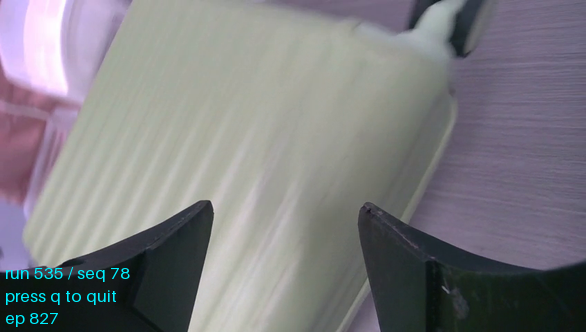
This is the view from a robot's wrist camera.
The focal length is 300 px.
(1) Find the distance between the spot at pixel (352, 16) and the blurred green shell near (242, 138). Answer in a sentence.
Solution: I get 36.4 centimeters.
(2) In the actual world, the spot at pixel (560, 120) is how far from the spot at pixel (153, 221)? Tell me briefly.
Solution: Best guess: 46.3 centimeters.
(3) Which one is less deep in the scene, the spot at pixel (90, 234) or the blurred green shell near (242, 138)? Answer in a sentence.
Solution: The blurred green shell near (242, 138) is closer to the camera.
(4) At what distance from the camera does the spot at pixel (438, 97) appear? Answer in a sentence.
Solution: I'd say 19.7 centimeters.
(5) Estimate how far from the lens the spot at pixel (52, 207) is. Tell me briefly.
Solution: About 35.6 centimeters.
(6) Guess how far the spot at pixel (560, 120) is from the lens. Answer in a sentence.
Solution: It's 34.8 centimeters away.
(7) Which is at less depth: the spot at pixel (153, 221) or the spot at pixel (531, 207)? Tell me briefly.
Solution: The spot at pixel (153, 221), it seems.
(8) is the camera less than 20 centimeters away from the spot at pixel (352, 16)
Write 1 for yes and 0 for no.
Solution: 0
